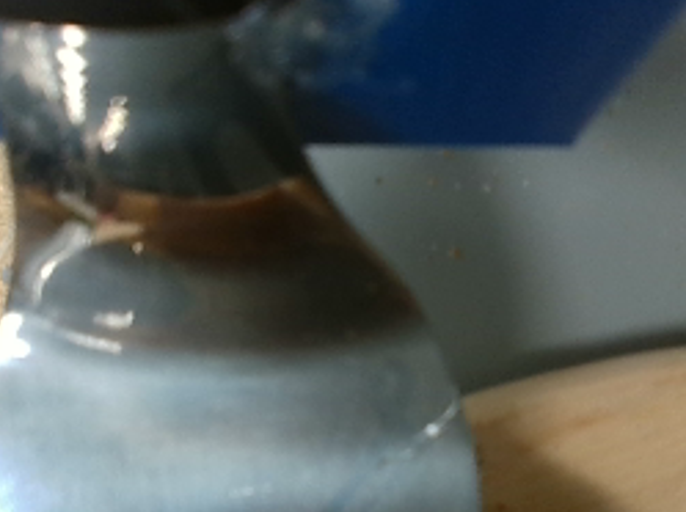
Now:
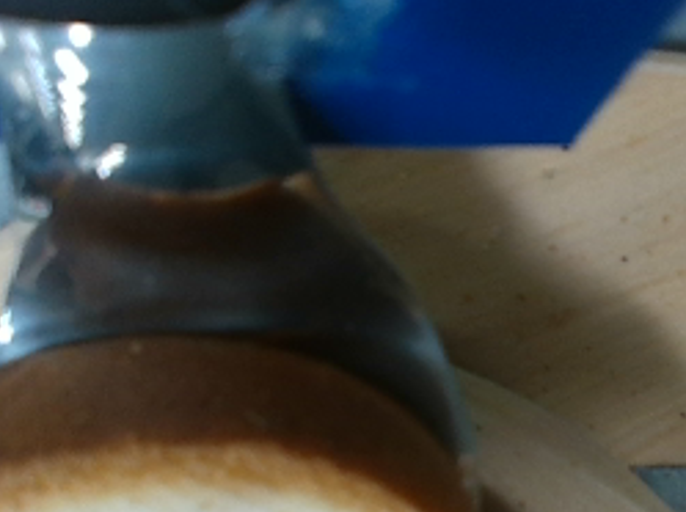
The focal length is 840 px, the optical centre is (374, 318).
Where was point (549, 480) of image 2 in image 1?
out of view
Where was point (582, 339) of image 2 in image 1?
out of view
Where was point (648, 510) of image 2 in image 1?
out of view
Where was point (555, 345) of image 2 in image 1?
out of view
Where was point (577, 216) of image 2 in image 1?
out of view
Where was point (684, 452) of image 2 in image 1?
out of view
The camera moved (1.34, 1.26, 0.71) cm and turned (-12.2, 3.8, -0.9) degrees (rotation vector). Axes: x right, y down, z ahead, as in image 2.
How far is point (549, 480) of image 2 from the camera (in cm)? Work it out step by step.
Match in image 1: out of view, so can't triangulate
Estimated depth: about 10.2 cm
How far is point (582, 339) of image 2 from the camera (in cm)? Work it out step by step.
Match in image 1: out of view, so can't triangulate
Estimated depth: about 11.3 cm
